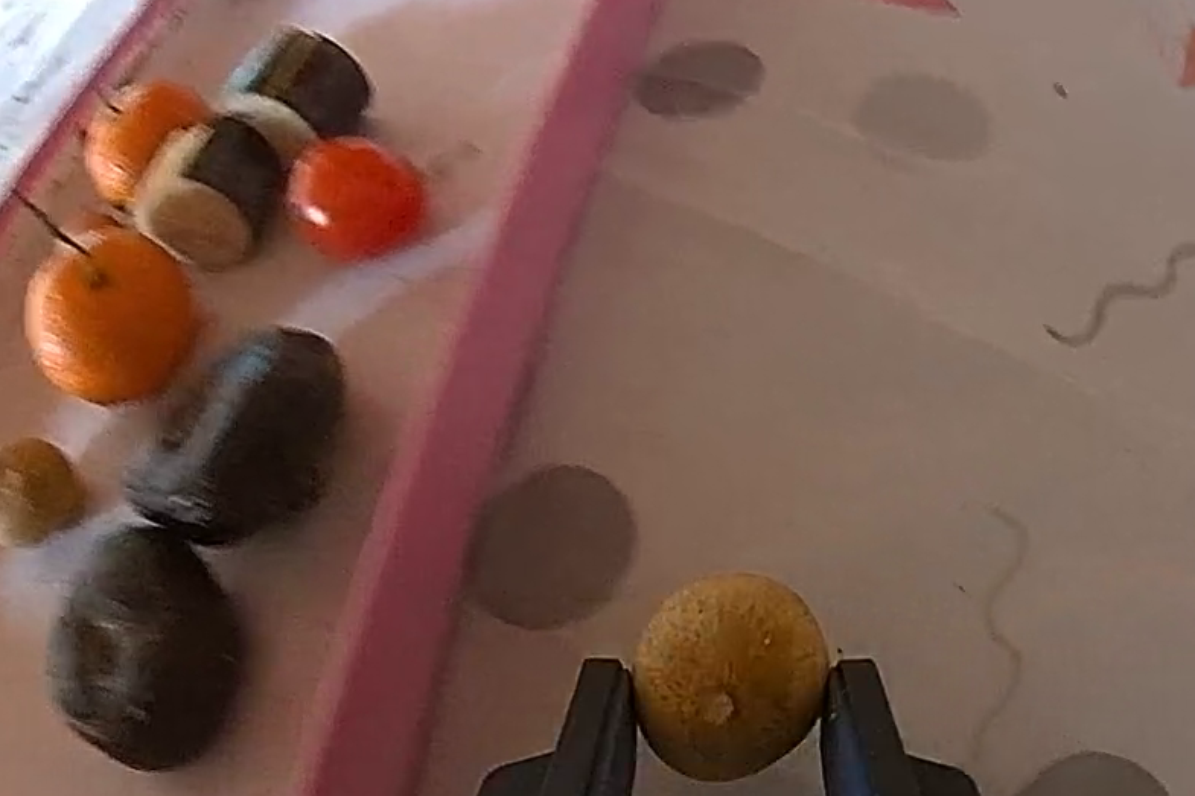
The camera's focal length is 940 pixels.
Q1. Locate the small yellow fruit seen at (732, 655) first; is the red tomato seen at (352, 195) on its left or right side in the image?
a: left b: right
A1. a

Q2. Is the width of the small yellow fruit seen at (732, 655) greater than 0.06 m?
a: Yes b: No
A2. b

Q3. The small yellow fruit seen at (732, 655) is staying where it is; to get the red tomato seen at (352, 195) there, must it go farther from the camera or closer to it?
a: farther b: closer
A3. b

